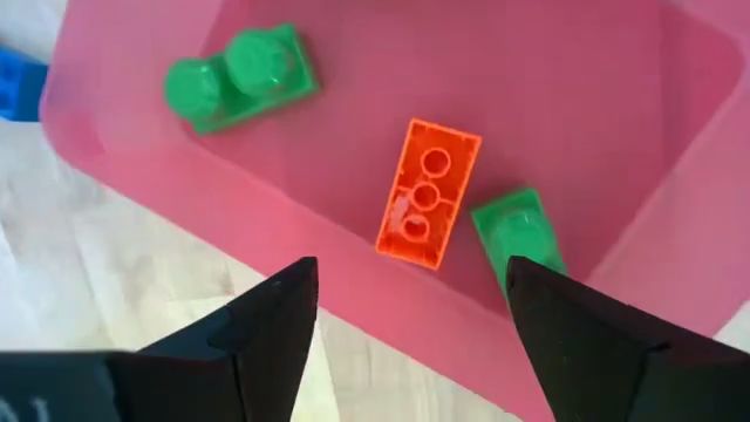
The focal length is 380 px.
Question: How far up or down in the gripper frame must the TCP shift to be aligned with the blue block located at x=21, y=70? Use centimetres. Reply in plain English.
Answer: The up/down offset of the blue block located at x=21, y=70 from the tool axis, in the tool frame, is 5.9 centimetres up.

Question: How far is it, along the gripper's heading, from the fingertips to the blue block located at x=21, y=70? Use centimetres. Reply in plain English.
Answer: Roughly 10.6 centimetres ahead of the tips.

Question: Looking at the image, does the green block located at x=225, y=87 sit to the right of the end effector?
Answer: no

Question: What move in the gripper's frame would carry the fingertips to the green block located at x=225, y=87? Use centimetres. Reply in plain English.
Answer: The gripper should go 7.7 centimetres to the left, 5.1 centimetres up and 7.8 centimetres forward.

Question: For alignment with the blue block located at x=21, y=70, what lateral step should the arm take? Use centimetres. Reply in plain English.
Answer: 19.0 centimetres to the left, roughly.

